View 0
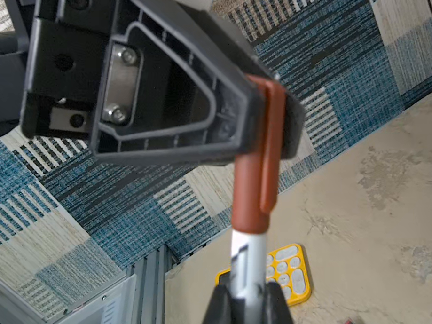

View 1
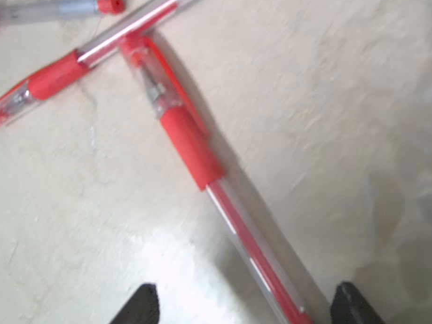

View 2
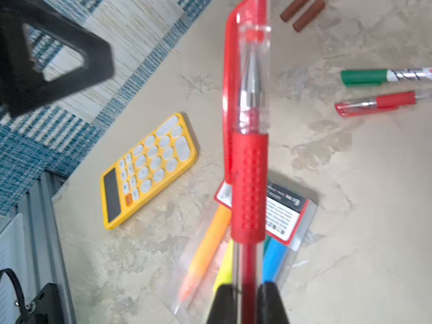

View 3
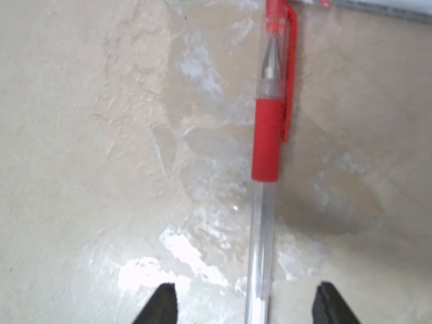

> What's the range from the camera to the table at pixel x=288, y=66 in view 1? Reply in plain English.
Roughly 10.5 cm from the viewpoint.
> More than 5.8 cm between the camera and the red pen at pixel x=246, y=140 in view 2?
Yes
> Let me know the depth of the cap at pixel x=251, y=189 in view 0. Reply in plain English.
Somewhere near 8.5 cm.
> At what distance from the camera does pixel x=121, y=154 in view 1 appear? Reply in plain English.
Pixel x=121, y=154 in view 1 sits about 13.8 cm away.
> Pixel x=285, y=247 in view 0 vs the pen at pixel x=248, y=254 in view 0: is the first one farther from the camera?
Yes
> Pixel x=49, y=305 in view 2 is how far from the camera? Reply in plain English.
Depth: 42.2 cm.
